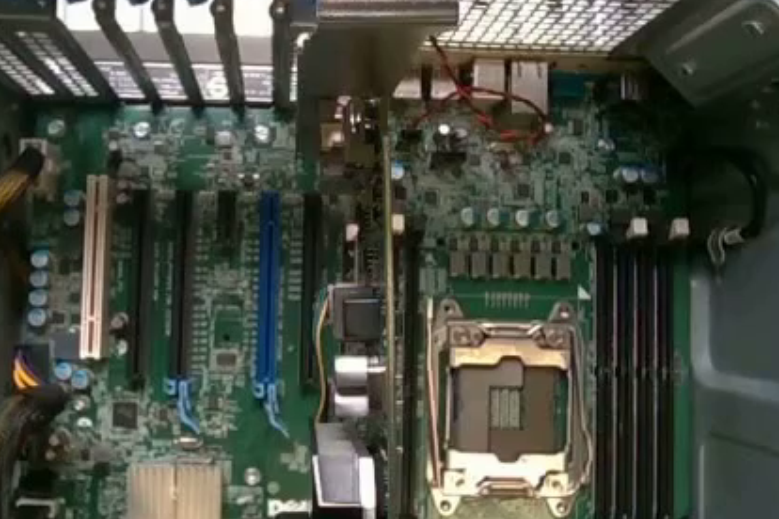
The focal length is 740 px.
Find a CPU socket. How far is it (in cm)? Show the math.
Location: (508, 433)
Edges: (508, 322), (508, 495)
Apparent size = 495 - 322 = 173 px
Physical size ≈ 8.2 cm
Distance from the camera = focal length × physical size / apparent size = 740 × 8.2 / 173 = 35.1 cm
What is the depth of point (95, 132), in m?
0.364
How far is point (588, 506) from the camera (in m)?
0.354
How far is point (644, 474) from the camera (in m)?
0.350
